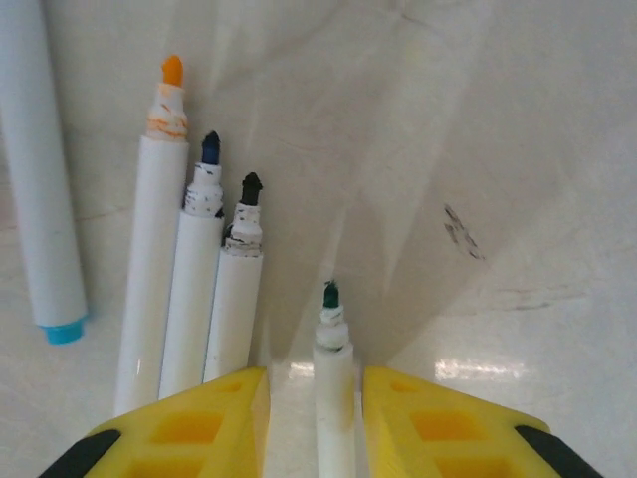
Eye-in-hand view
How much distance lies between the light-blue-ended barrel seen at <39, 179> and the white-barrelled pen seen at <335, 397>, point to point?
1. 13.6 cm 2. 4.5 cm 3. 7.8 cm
3. 7.8 cm
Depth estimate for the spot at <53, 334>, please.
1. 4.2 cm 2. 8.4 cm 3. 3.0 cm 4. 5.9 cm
2. 8.4 cm
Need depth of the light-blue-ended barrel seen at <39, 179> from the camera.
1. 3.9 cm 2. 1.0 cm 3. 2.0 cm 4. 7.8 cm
4. 7.8 cm
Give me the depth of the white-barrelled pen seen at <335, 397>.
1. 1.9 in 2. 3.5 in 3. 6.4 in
2. 3.5 in
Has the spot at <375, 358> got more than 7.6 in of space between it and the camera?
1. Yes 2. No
2. No
